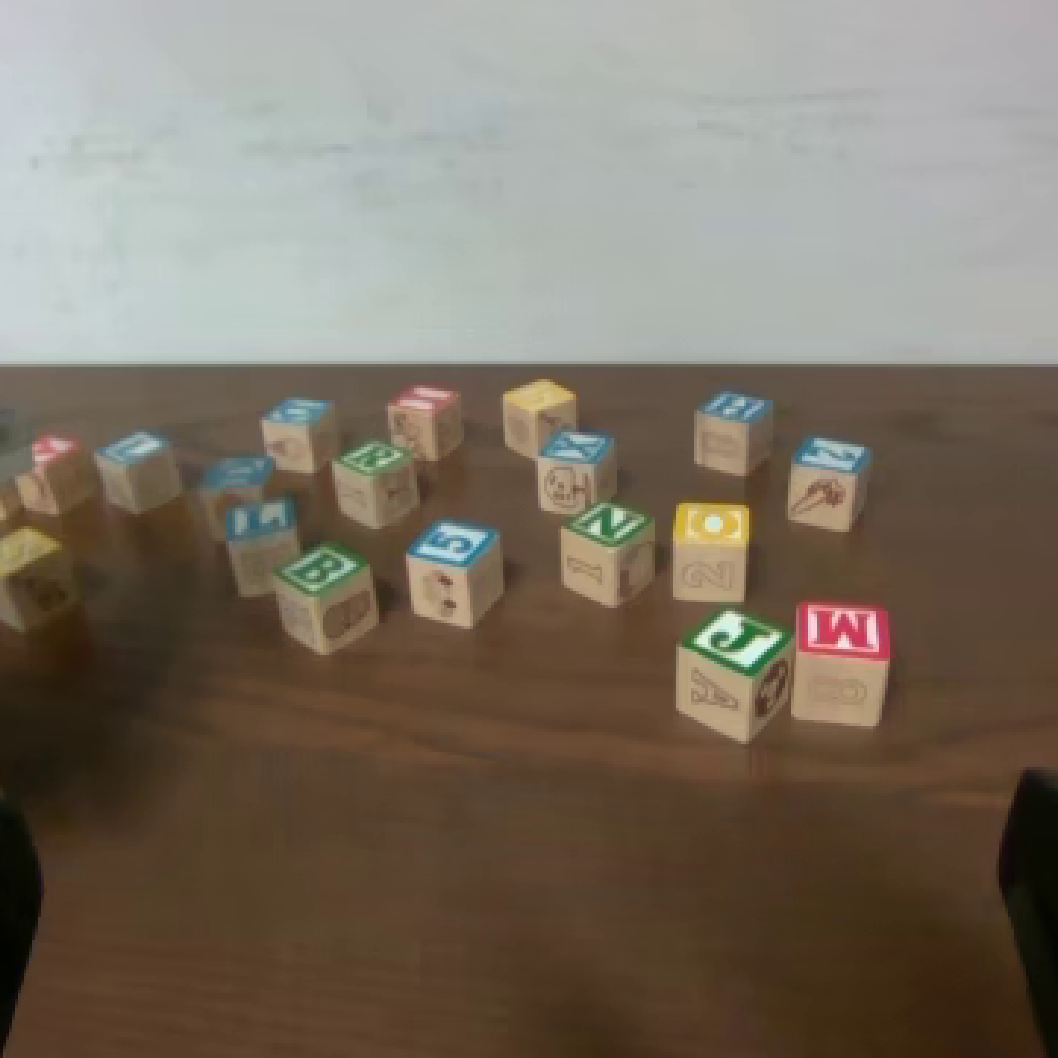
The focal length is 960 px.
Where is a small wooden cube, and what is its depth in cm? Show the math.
Location: (733, 656)
Edges: (680, 652), (789, 696)
Span in pixels = √((789 - 680)² + (696 - 652)²) = 118 px
Actual span ≈ 4.2 cm
Distance from the camera = focal length × actual span / span in pixels = 960 × 4.2 / 118 = 34.2 cm
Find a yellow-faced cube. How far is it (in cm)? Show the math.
Location: (715, 524)
Edges: (674, 552), (747, 552)
Span in pixels = 747 - 674 = 73 px
Actual span ≈ 2.9 cm
Distance from the camera = focal length × actual span / span in pixels = 960 × 2.9 / 73 = 38.1 cm
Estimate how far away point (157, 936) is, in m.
0.28
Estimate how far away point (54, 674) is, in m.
0.39
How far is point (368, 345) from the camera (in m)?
0.65
